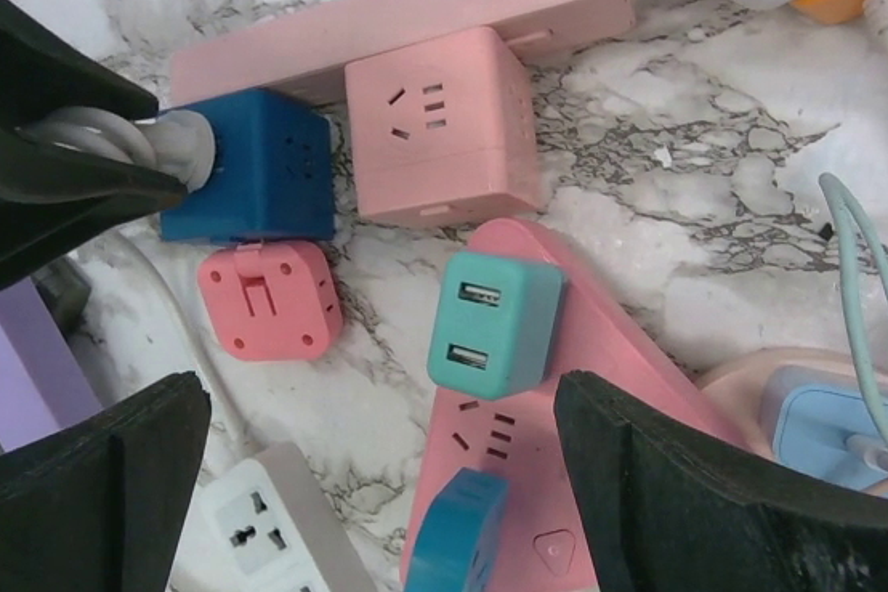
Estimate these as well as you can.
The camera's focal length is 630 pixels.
Which edge of the image, left or right, should be trimmed inward to remove the white rectangular power strip near (x=290, y=575) while keeping the teal two-port USB adapter? Left
Pulled directly away from the camera, would the teal two-port USB adapter lead the way ahead of the white rectangular power strip near (x=290, y=575)? No
If someone slid the pink triangular power strip near (x=601, y=307) farther out on the gripper's same side, would it move left or right as seen by the camera? Right
Which way should the gripper move sideways to back away from the pink triangular power strip near (x=601, y=307), right or left, from the camera's view? Left
Judging by the camera image, is 'the gripper is not to the right of the white rectangular power strip near (x=290, y=575)' true or false? False
Which direction should the teal two-port USB adapter be pushed, away from the camera or toward the camera, so it ends up the same distance from the lens as the white rectangular power strip near (x=290, y=575)? Away from the camera
